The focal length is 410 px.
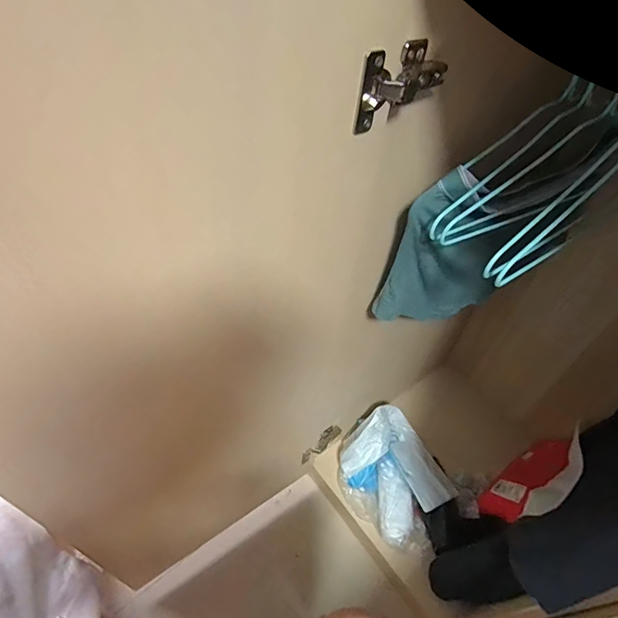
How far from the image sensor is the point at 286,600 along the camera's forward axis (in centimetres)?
84.7

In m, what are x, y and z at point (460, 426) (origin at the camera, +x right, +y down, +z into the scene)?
(0.405, 0.313, 1.094)

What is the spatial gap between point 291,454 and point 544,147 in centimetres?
67.1

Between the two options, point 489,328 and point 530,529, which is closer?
point 530,529

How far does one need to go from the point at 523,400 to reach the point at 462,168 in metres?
0.744

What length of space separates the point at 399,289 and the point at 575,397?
0.606 m

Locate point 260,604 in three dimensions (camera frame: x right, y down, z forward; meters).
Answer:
(-0.100, 0.607, 0.844)

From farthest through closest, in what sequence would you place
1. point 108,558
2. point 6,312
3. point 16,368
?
point 108,558 → point 16,368 → point 6,312

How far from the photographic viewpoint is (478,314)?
1011 millimetres

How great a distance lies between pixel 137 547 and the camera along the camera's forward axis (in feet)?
2.156

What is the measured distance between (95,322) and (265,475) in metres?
0.552

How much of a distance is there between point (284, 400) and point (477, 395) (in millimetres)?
618

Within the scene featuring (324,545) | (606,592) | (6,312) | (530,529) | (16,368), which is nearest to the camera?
(6,312)

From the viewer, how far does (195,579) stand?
0.851 m

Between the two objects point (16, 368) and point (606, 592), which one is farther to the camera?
point (606, 592)

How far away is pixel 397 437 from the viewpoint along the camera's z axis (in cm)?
94.6

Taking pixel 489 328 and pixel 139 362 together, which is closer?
pixel 139 362

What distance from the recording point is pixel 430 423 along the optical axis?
1.118 metres

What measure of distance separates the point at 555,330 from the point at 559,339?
0.021 m

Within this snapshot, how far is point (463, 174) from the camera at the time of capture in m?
0.463

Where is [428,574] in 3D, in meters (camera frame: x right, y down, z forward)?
(0.231, 0.513, 0.792)

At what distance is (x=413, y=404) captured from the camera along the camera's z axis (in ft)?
3.675

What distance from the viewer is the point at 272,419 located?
701mm
